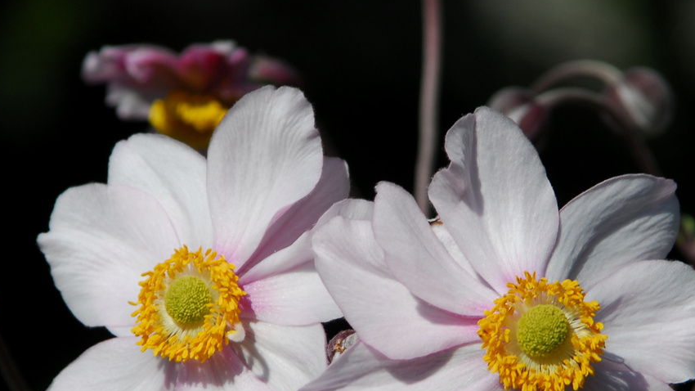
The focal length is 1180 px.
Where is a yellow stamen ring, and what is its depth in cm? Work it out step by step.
Position in the image: (542, 337)
Edges: (477, 333), (605, 337)
Size in the image = sqrt((605 - 477)^2 + (337 - 333)^2) = 128 px
Real size: about 1.8 cm
Depth = focal length * real size / size in the image = 1180 * 1.8 / 128 = 16.6 cm
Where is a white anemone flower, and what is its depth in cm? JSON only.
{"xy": [520, 352], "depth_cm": 16.9}
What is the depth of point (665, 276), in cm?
16.7
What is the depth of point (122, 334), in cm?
18.7
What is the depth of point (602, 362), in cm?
16.9
